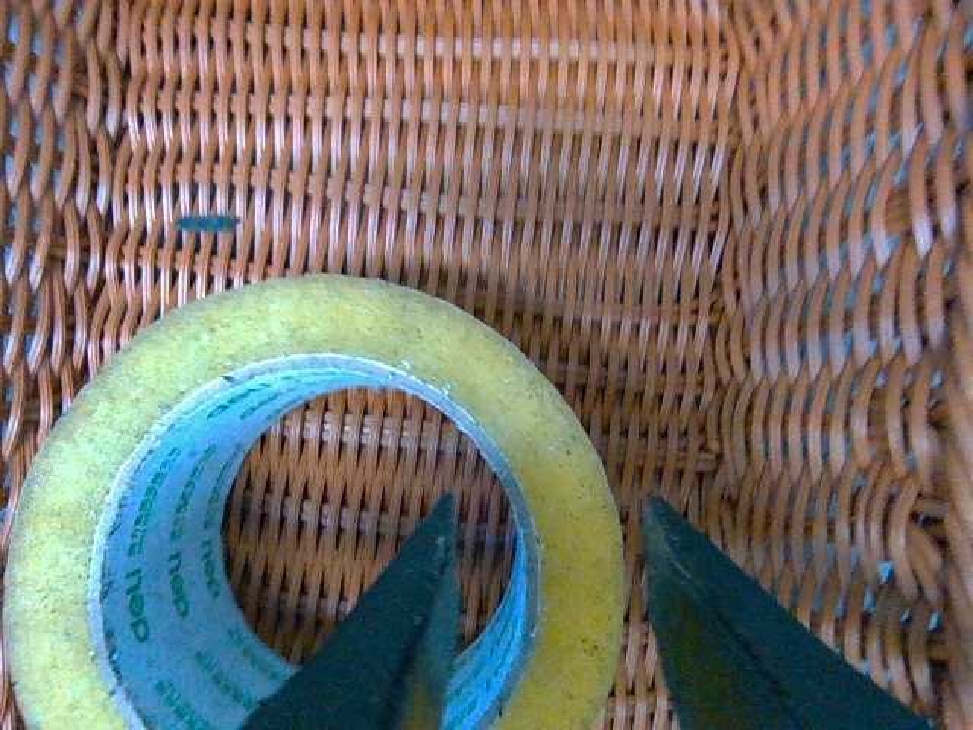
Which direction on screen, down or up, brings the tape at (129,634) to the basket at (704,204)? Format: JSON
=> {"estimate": "up"}
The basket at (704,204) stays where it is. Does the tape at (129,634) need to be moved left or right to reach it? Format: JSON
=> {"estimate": "right"}
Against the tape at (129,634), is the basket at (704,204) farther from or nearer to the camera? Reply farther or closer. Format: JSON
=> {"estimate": "farther"}
